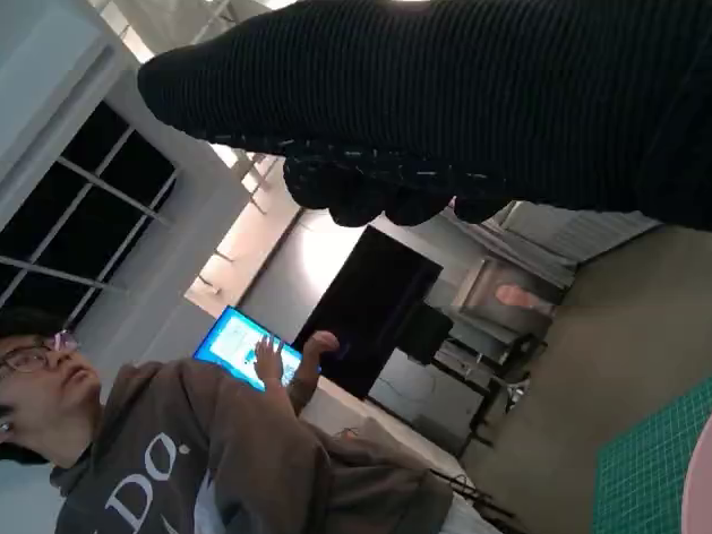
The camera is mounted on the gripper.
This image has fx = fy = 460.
does pixel <228, 497> sit closer to the lens than pixel <74, 517> does
Yes.
Depth of the brown hoodie near <165, 450> from the viewer? Report lengths in cm.
60.3
Using depth, how far is pixel <74, 517> from the brown hoodie near <165, 450>? Report lengths in cm.
16.1
Range to pixel <63, 371>? Report lengths in cm.
66.5
Judge whether pixel <404, 502> lies more than 40 centimeters away from the camera.
Yes.
How far off is pixel <239, 432> from whoever took this picture? Report lengths in cm.
57.3
I'd like to know the distance between pixel <185, 455> and pixel <228, 497>. Report lengths in cm.
10.2
How far is pixel <341, 459> from me, looking through this camera? Report lengths in cm.
64.6
